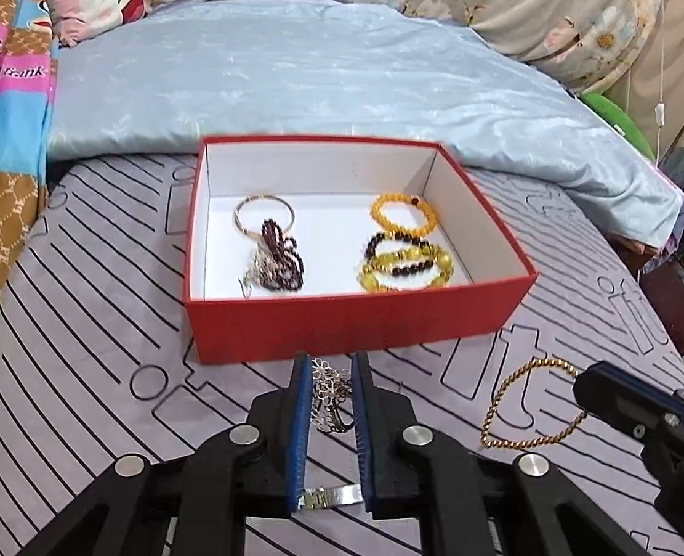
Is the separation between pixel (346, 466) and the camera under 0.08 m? No
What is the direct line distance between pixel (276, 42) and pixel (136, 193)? Roughly 0.486 m in a straight line.
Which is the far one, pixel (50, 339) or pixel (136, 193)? Pixel (136, 193) is further.
